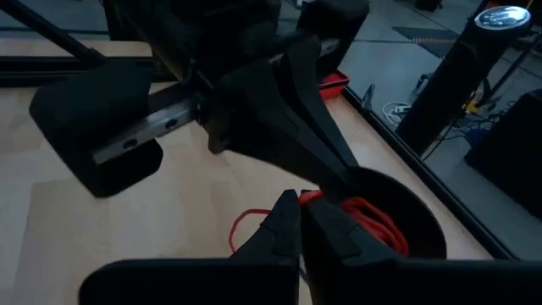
Measure the straight-line distance from the surface at <386, 32> to the surface at <257, 51>. Answer: Around 427 cm.
Along the viewing direction, how far away is the surface at <70, 270>? Answer: Around 29 cm.
Could you figure out which of the surface at <478, 192> and the surface at <386, 32> is farther away? Answer: The surface at <386, 32>.
So how far away from us is the surface at <74, 27> in this picture? Answer: Around 215 cm.
depth check: the surface at <514, 111> vs the surface at <426, 176>, which is farther Answer: The surface at <514, 111>.
How far does the surface at <257, 51> lie from the point of view of this shot? Answer: Around 14 cm.
